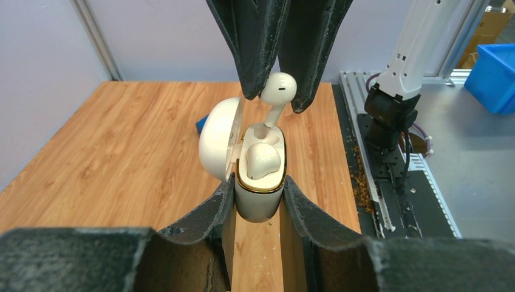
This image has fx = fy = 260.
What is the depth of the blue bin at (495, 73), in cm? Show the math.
True size ≈ 16.8 cm
Edges: (489, 44), (489, 111)
Apparent size = 111 - 44 = 67 px
Depth = focal length × true size / apparent size = 260 × 16.8 / 67 = 65.2 cm
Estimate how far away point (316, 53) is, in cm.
12.2
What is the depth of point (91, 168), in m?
0.56
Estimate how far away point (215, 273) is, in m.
0.07
